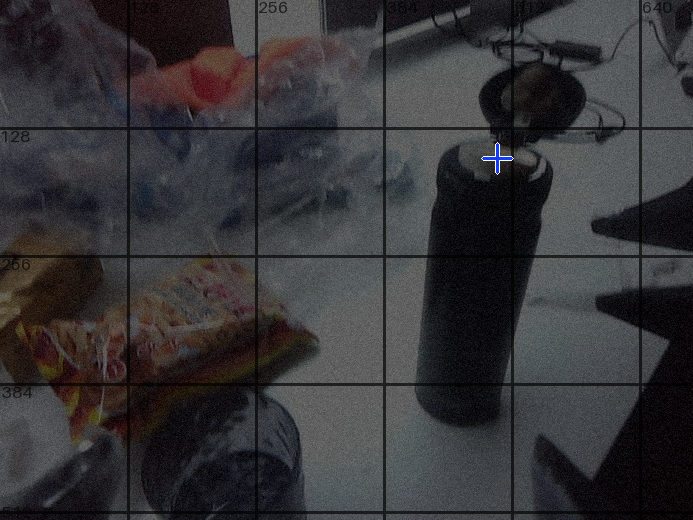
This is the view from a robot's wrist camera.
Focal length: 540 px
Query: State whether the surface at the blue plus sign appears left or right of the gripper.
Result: Right
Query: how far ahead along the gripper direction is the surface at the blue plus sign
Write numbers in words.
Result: Twenty-one centimetres
